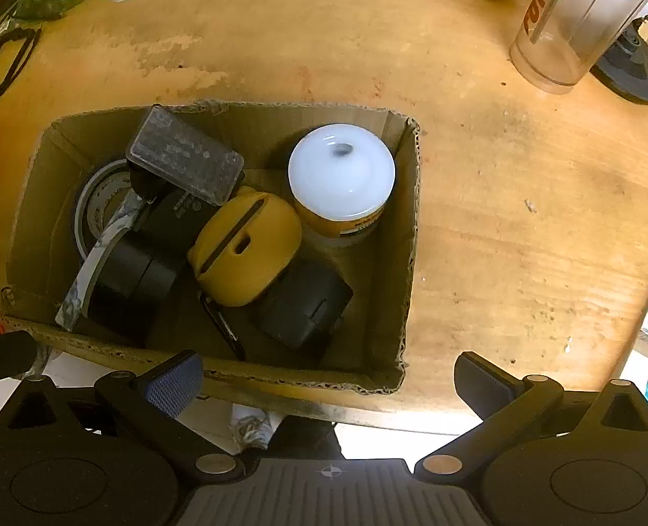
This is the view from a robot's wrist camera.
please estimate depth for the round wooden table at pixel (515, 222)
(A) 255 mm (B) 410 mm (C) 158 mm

A

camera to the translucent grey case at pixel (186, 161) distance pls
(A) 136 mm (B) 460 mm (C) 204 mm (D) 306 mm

C

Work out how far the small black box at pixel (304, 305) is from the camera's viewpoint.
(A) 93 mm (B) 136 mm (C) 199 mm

C

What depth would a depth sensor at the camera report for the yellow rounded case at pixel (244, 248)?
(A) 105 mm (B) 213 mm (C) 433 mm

B

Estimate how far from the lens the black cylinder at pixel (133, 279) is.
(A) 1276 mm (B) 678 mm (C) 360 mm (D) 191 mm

D

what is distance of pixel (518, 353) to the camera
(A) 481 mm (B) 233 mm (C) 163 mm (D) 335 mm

B

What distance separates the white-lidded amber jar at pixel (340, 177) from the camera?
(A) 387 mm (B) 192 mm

B

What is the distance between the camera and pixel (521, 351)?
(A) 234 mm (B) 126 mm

A

